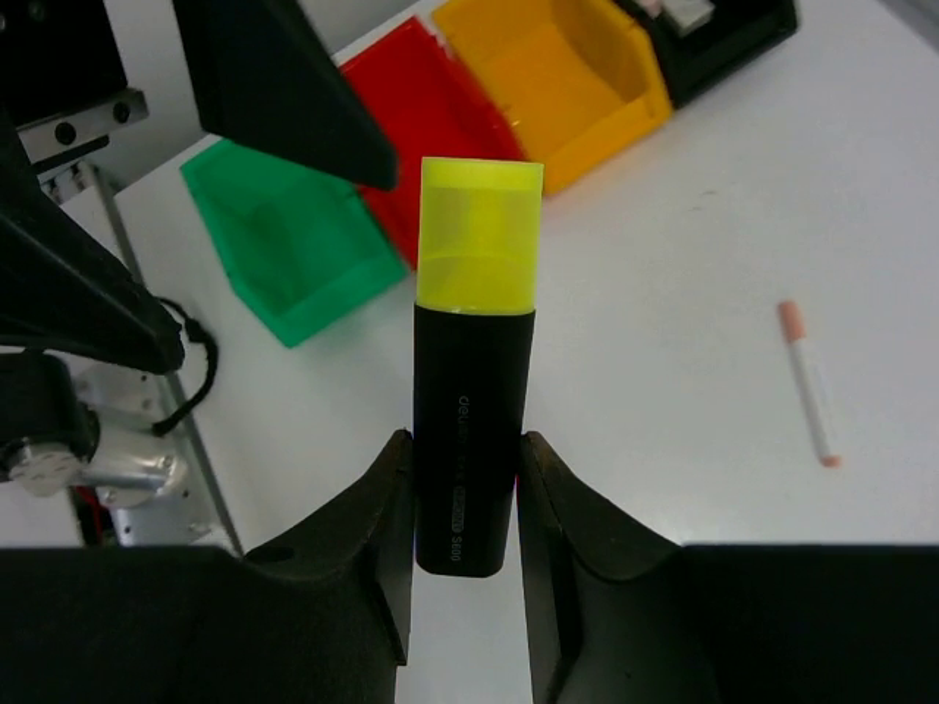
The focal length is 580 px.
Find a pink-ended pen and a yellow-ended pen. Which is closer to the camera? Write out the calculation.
Pink-ended pen: pixel (813, 389), depth ≈ 41.3 cm
Yellow-ended pen: pixel (480, 206), depth ≈ 12.2 cm
Comparison: 12.2 < 41.3
Closer to the camera: yellow-ended pen
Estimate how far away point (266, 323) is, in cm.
46.6
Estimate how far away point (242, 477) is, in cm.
48.9
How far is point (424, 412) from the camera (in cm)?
13.6
